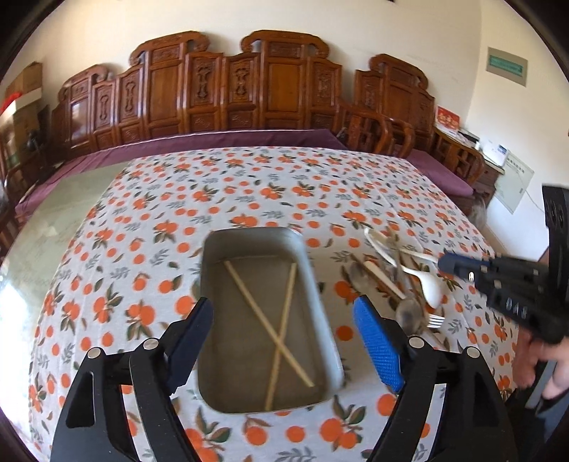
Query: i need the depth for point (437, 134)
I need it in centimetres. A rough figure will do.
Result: 119
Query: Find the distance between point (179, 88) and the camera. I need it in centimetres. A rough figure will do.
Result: 92
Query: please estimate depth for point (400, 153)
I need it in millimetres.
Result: 807
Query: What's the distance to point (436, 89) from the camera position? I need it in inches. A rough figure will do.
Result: 43
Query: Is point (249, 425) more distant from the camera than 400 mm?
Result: no
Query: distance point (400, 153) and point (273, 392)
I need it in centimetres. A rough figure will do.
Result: 97
